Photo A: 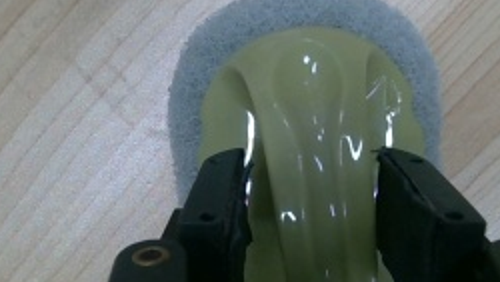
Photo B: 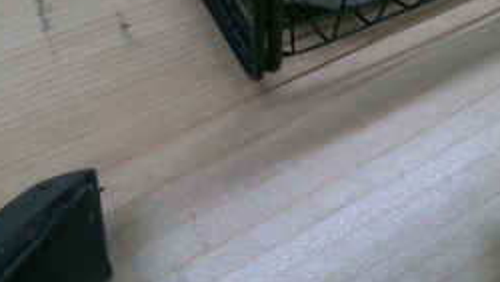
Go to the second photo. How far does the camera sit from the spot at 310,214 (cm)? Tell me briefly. Close to 10.1 cm.
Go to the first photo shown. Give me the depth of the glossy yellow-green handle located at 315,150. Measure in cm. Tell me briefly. I'd estimate 9.3 cm.
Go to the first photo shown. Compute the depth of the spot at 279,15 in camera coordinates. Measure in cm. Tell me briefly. About 14.2 cm from the camera.
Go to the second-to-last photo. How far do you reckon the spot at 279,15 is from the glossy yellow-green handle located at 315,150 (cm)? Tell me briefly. Best guess: 6.5 cm.
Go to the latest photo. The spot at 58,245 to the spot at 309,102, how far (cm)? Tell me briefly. About 7.1 cm.
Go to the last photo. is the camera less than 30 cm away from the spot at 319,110 Yes
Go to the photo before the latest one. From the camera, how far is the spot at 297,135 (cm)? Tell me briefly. 9.3 cm or so.
